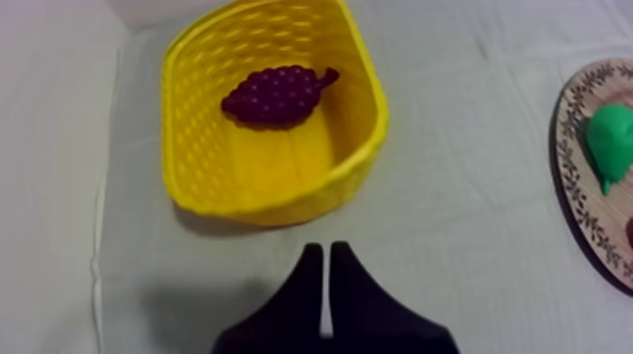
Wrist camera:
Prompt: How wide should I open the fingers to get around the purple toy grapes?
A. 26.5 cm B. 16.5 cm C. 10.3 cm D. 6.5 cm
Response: D.

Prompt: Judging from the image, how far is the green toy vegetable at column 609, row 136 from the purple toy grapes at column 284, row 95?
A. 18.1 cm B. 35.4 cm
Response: B.

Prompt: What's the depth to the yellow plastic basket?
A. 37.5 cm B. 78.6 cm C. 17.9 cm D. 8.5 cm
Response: A.

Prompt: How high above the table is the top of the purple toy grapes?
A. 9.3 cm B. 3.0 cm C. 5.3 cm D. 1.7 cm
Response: C.

